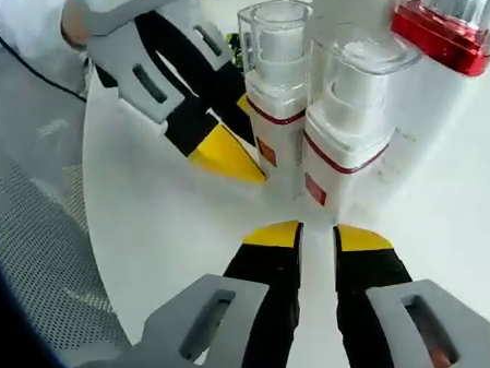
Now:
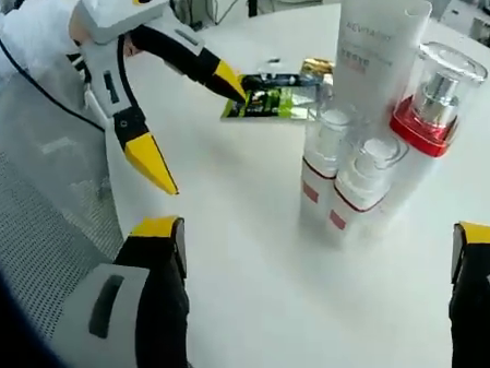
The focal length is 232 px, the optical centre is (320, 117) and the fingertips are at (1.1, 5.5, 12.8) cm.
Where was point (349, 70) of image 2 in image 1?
out of view
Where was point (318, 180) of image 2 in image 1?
[271, 129]
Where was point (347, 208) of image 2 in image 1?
[326, 166]
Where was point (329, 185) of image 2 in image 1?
[293, 132]
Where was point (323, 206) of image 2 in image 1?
[288, 173]
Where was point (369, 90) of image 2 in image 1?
out of view
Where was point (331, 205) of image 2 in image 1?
[303, 166]
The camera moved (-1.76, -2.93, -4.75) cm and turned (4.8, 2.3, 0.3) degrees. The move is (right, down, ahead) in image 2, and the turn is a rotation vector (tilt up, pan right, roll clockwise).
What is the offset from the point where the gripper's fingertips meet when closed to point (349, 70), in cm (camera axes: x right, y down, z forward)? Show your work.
Same point in image 1: out of view, so can't triangulate
Depth ≈ 14.1 cm
Right of the camera = (x - centre x) × depth / focal length = (349 - 320) × 14.1 / 232 = 1.8 cm
Down from the camera = (y - centre y) × depth / focal length = (70 - 117) × 14.1 / 232 = -2.9 cm
From the fingertips = (right, down, depth) - fingertips = (1.8, -2.9, 14.1) - (1.1, 5.5, 12.8) = (0.7, -8.4, 1.3) cm
Would closing now pinch that exact spot? no
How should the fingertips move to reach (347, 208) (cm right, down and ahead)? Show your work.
Same point in image 1: (326, 166)
Lens distortion: small
With the camera's turn undone = (326, 166) rotated by (-4.8, -2.3, -0.3) degrees = (317, 187)
Parallax in x = 317 - 347 = -30 px
Pixels from centre = 317 - 320 = -3 px
Depth = (focal length × move right - pixels from centre × move ahead) / parallax = (232 × (-1.76) - (-3) × (-4.75)) / (-30) = (-408.32 - 14.25) / (-30) = -422.57 / (-30) = 14.1 cm
Right of the camera ≈ 1.7 cm
Down from the camera ≈ 5.9 cm
From the fingertips = (right, down, depth) - fingertips = (1.7, 5.9, 14.1) - (1.1, 5.5, 12.8) = (0.6, 0.4, 1.3) cm
Would closing now pinch that exact spot? maybe
